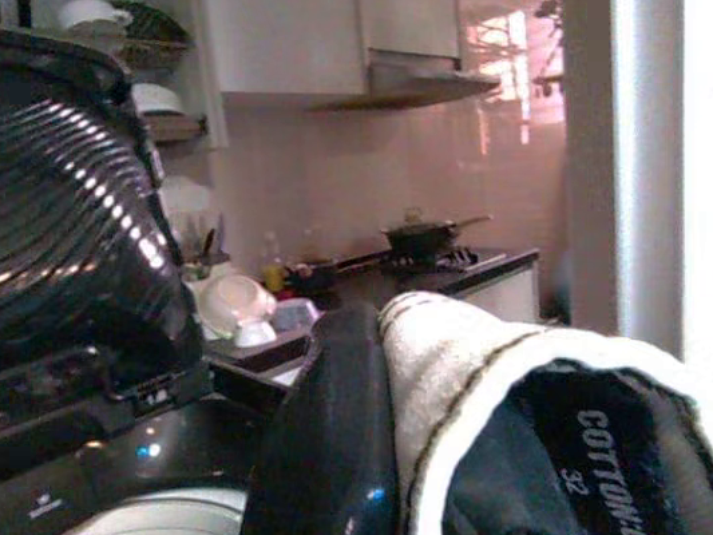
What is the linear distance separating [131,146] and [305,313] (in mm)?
788

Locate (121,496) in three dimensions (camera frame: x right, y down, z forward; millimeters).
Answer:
(-220, 214, 496)

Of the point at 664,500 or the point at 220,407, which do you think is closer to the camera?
the point at 664,500

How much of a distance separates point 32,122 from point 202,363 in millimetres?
299

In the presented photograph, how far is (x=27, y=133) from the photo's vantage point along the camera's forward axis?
18.81 inches

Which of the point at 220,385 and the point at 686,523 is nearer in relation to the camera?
the point at 686,523

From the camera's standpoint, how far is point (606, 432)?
6.9cm

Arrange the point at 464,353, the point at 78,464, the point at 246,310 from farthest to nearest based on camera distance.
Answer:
the point at 246,310, the point at 78,464, the point at 464,353

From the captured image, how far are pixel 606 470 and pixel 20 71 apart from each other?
0.587 m

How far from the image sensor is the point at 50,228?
18.38 inches

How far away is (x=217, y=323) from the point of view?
117.2 cm

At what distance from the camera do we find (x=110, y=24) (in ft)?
3.806

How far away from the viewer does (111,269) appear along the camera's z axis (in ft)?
1.631

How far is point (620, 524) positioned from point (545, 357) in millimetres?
29

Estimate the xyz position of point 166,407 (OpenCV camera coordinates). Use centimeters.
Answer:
(-20.1, 14.8, 56.7)

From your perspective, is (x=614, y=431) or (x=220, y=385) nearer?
(x=614, y=431)

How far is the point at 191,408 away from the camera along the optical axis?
599 mm

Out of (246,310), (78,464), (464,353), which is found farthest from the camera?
(246,310)

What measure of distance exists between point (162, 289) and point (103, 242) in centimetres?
7.3

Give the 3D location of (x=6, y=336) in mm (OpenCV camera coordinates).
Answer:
(-295, 58, 444)

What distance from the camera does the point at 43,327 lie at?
0.464 meters

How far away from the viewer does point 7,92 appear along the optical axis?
18.88 inches
